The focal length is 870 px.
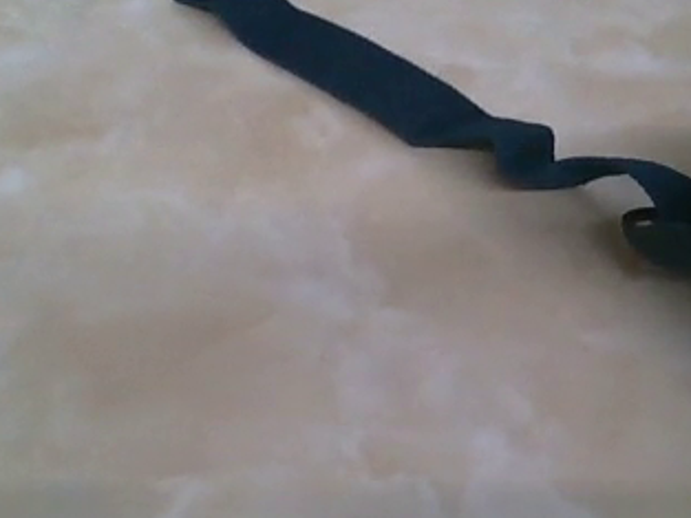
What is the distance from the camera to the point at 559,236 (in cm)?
21.1

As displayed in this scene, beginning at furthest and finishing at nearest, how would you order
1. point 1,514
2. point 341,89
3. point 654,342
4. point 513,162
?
point 341,89
point 513,162
point 654,342
point 1,514

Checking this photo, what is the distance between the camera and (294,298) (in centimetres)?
19.9

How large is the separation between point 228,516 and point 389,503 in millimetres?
31

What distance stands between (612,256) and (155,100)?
0.434ft

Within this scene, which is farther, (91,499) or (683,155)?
(683,155)

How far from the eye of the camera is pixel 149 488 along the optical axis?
6.59 inches

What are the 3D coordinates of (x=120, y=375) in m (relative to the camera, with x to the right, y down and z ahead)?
(-0.048, 0.025, 0.186)

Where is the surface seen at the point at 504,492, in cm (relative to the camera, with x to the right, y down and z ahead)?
(3.1, 4.5, 16.5)

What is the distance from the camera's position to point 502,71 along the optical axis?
0.843 feet

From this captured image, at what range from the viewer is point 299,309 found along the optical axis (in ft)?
0.647

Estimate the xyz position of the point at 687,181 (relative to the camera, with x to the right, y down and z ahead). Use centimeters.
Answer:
(7.7, -1.7, 19.5)

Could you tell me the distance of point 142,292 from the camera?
0.202m

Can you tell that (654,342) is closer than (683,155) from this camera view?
Yes

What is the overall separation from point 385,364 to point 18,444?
7.7cm

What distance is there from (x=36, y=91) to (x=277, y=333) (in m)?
0.115

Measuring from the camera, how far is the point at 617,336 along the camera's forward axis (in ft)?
0.623

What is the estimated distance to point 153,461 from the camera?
0.171 meters

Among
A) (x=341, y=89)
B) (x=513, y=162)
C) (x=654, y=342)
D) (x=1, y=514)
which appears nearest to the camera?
(x=1, y=514)

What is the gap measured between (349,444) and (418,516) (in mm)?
21

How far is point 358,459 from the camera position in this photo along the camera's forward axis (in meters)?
0.170

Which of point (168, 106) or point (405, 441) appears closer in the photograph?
point (405, 441)

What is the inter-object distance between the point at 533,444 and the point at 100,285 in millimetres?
105
